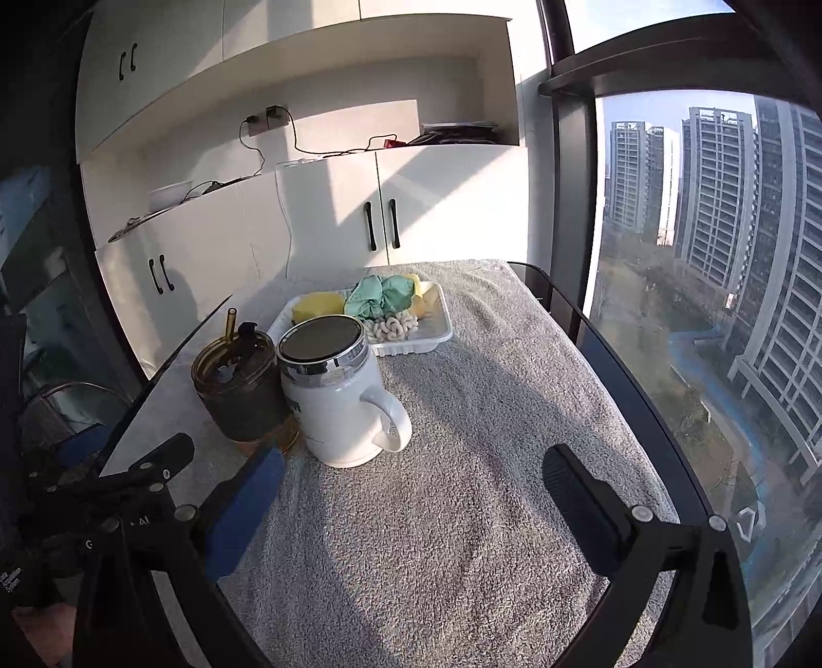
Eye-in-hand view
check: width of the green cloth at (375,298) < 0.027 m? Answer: no
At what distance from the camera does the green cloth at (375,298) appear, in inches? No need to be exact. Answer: 16
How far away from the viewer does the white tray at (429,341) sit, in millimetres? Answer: 388
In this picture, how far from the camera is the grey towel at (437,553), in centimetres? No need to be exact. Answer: 21
